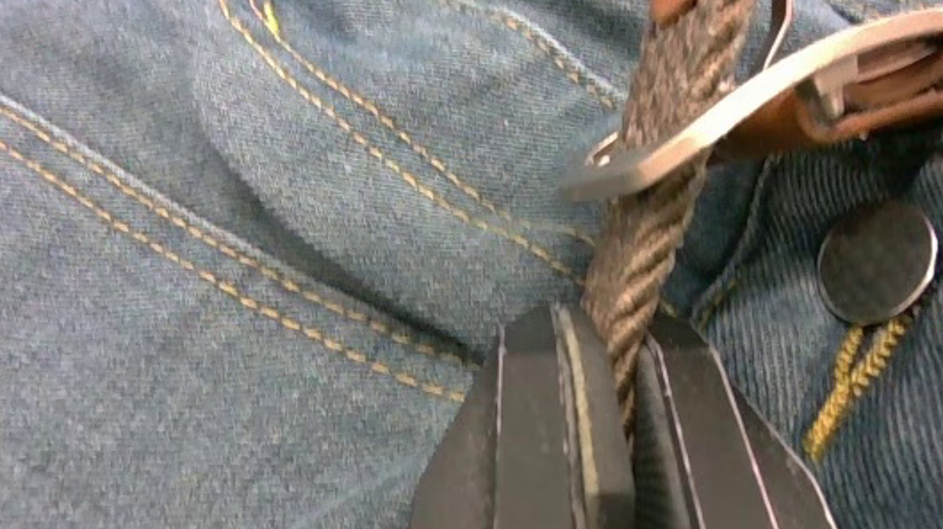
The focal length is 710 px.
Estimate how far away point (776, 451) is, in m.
0.065
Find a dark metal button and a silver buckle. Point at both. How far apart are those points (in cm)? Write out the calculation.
Dark metal button: at (881, 262), depth ≈ 8.7 cm
Silver buckle: at (778, 77), depth ≈ 7.4 cm
Gap across the image ≈ 2.5 cm
Depth gap = 8.7 - 7.4 = 1.3 cm
Distance = √(gap across the image² + depth gap²) = √(2.5² + 1.3²) = 2.8 cm
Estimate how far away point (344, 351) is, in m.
0.112
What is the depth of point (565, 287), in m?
0.110
